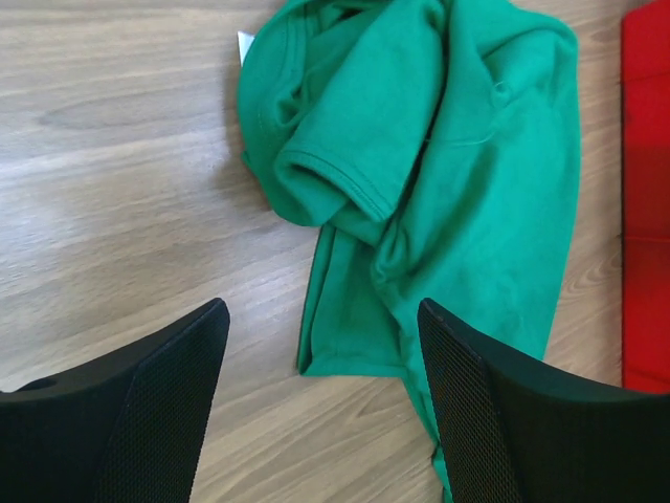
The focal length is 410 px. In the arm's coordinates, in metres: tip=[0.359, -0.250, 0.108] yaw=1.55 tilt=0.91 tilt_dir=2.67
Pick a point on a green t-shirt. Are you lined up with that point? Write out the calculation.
Green t-shirt: pixel (450, 178)
Going straight down, the gripper lands at: (247, 279)
Offset right in the picture ≈ 0.090 m
Offset up in the picture ≈ 0.054 m
Picture right, in the arm's axes = (cos(yaw), sin(yaw)) = (cos(1.55), sin(1.55)) = (0.021, 1.000)
Picture up, in the arm's axes = (-sin(yaw), cos(yaw)) = (-1.000, 0.021)
Move = offset right * picture right + offset up * picture up = 0.090 * (0.021, 1.000) + 0.054 * (-1.000, 0.021) = (-0.052, 0.091) m
Goal = tip + move = (0.359, -0.250) + (-0.052, 0.091) = (0.307, -0.159) m
Distance to move = sqrt((-0.052)^2 + 0.091^2) = 0.105 m
Lined up (within 0.02 m)? 0.105 >= 0.02, so no
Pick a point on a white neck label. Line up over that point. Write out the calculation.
White neck label: pixel (243, 44)
Going straight down, the gripper lands at: (247, 279)
Offset right in the picture ≈ -0.002 m
Offset up in the picture ≈ 0.123 m
Picture right, in the arm's axes = (cos(yaw), sin(yaw)) = (cos(1.55), sin(1.55)) = (0.021, 1.000)
Picture up, in the arm's axes = (-sin(yaw), cos(yaw)) = (-1.000, 0.021)
Move = offset right * picture right + offset up * picture up = -0.002 * (0.021, 1.000) + 0.123 * (-1.000, 0.021) = (-0.123, 0.001) m
Goal = tip + move = (0.359, -0.250) + (-0.123, 0.001) = (0.236, -0.249) m
Distance to move = sqrt((-0.123)^2 + 0.001^2) = 0.123 m
Already lined up (within 0.02 m)? 0.123 >= 0.02, so no
